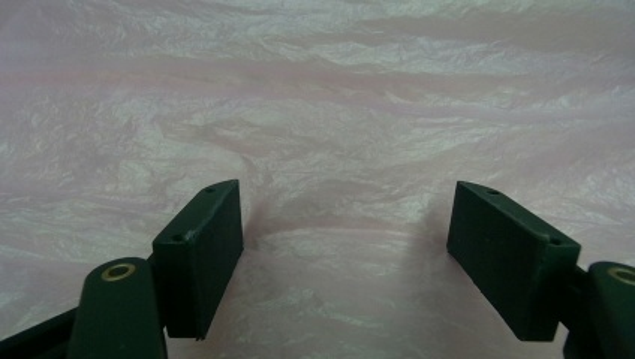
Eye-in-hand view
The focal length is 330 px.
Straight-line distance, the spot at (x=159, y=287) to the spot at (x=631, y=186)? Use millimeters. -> 172 millimeters
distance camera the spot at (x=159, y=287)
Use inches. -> 3 inches
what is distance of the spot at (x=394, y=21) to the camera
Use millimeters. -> 160 millimeters
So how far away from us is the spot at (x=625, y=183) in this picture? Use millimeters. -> 124 millimeters
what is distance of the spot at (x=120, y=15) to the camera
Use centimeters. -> 19 centimeters
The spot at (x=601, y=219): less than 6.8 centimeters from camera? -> No
